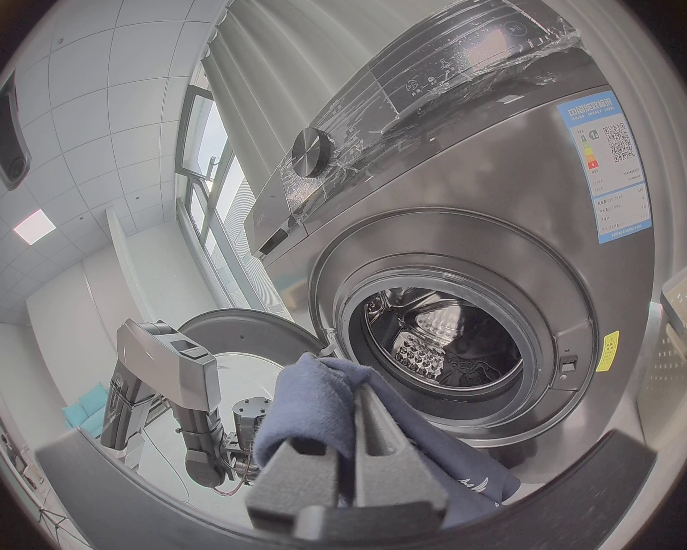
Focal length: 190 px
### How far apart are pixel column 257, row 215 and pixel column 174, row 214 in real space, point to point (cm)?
391.3

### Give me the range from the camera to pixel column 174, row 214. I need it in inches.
108.9

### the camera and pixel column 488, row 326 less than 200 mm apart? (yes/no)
No.

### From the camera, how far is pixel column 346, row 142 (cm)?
17.7

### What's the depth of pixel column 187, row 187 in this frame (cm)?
244.7

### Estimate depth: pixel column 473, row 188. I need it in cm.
13.4

